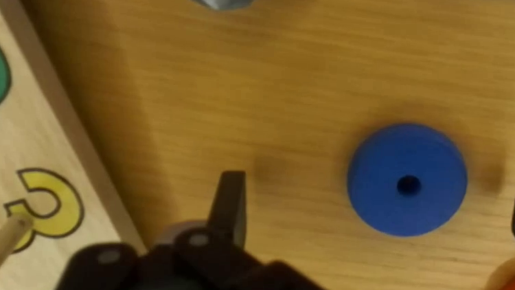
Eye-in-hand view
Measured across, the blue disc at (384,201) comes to 3.7 centimetres.
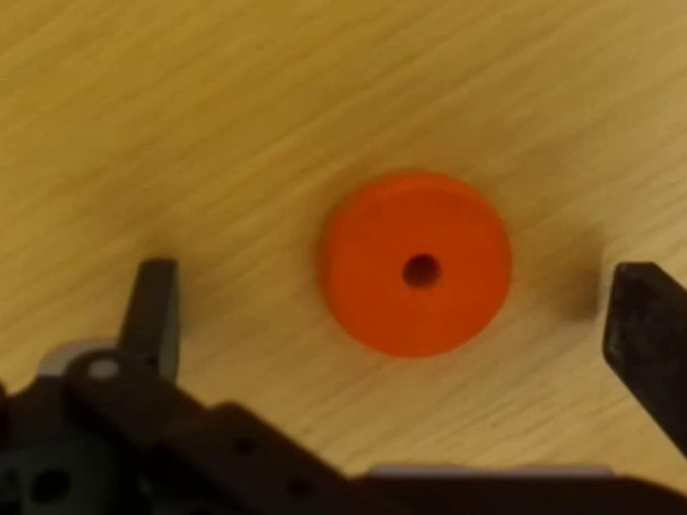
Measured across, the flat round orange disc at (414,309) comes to 3.5 centimetres.
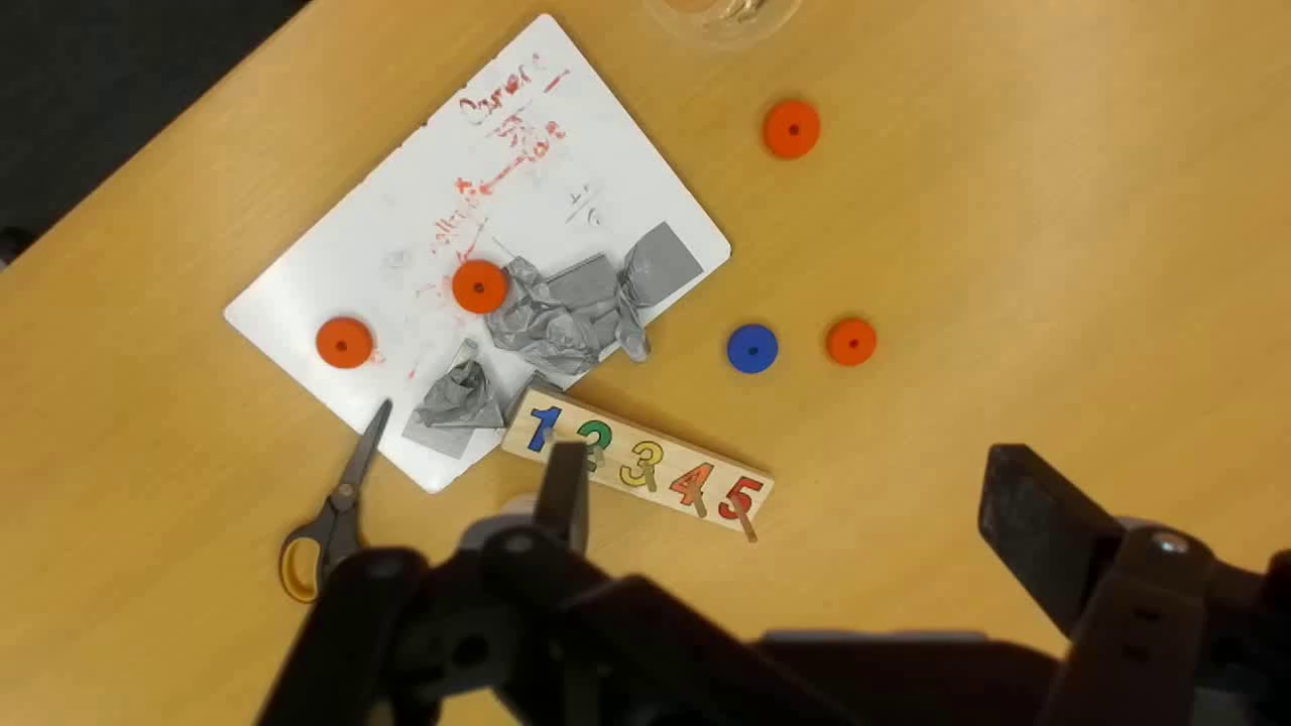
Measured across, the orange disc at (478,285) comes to 3.8 centimetres.
